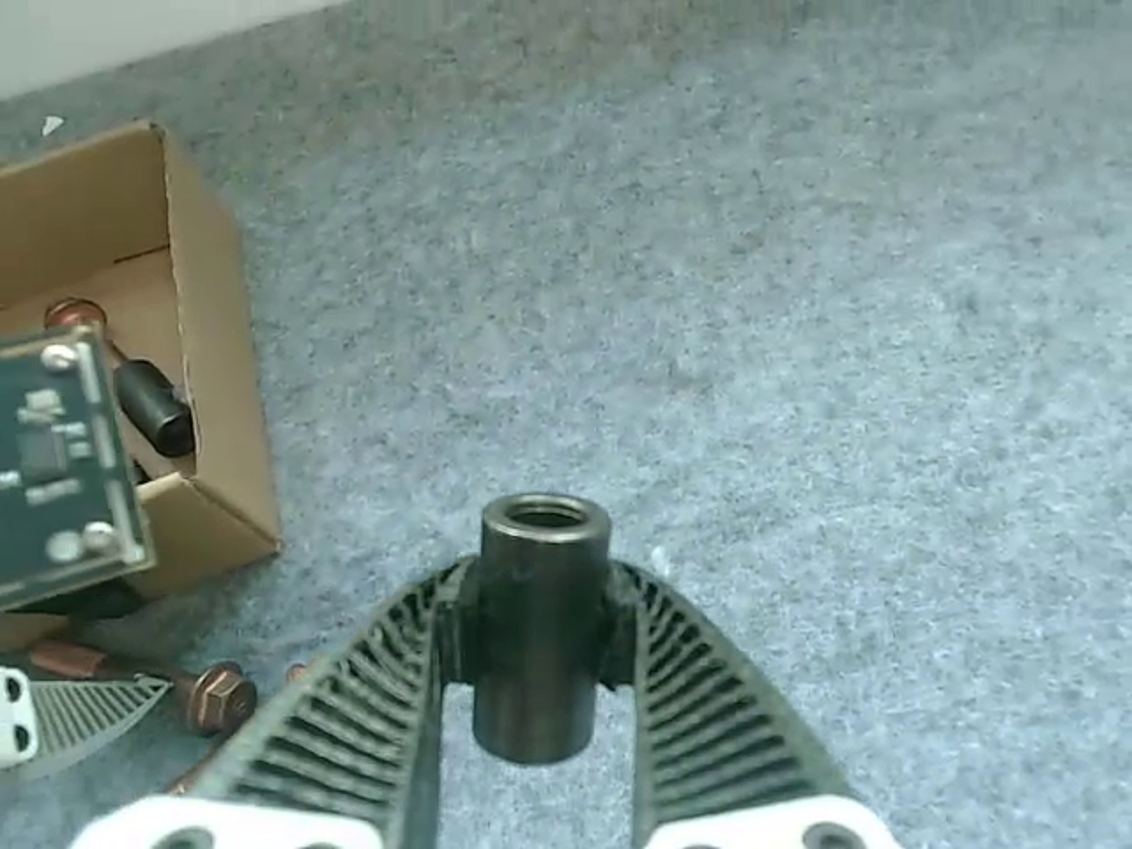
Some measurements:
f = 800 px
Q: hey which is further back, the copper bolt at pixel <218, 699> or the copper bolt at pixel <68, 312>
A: The copper bolt at pixel <68, 312>
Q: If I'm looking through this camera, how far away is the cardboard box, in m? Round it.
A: ~0.30m
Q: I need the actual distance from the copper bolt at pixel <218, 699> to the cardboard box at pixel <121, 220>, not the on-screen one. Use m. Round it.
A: ~0.19m
